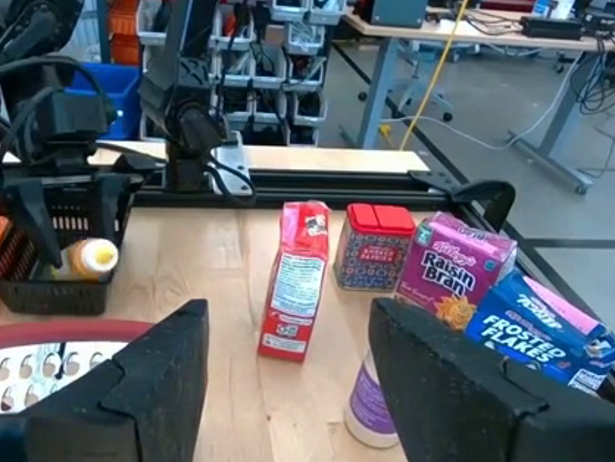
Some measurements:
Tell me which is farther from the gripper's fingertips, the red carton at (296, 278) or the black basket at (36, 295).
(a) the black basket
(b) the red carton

a

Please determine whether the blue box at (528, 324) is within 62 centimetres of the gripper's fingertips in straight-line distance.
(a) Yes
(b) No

a

